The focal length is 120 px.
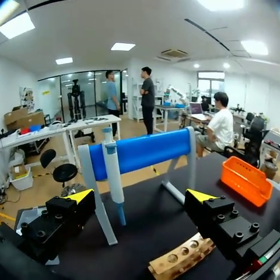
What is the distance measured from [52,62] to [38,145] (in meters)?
3.045

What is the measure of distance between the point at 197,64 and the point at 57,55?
5156 mm

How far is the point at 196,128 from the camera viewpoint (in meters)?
2.910

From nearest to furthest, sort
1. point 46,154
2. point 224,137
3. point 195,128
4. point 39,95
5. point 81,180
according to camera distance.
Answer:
point 46,154, point 224,137, point 81,180, point 195,128, point 39,95

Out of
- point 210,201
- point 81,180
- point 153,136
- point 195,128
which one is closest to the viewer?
point 210,201

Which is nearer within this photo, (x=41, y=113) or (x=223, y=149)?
(x=223, y=149)

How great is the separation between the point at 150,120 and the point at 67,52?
3298mm

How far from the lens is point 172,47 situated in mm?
2853

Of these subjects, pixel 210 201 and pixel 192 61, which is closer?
pixel 210 201

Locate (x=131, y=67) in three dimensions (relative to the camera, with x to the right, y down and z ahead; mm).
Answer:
(-295, -2771, 4180)

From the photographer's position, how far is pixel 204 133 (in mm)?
2546

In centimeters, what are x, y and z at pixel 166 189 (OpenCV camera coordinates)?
(10.9, 20.1, 47.2)

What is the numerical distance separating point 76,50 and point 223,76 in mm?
5712

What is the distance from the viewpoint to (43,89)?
12.938ft

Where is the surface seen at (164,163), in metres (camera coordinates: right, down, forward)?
(0.413, 0.401, 2.059)

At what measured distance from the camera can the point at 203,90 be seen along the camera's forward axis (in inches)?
207.66

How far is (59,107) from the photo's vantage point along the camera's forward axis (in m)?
4.594

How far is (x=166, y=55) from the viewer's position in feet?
11.769

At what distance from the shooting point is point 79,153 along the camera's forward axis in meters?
0.205

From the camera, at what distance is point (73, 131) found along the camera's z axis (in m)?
2.859

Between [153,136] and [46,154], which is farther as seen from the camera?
[46,154]

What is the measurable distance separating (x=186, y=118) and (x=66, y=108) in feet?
16.655

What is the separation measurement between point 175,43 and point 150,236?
376.1 centimetres
